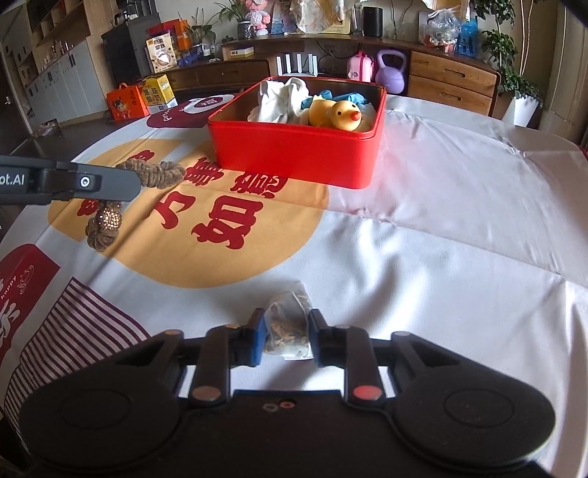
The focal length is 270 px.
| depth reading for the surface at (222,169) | 11.9 inches. |
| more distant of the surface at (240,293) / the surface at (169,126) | The surface at (169,126). |
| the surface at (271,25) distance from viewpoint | 54.0 inches. |
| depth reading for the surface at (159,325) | 7.1 inches. |
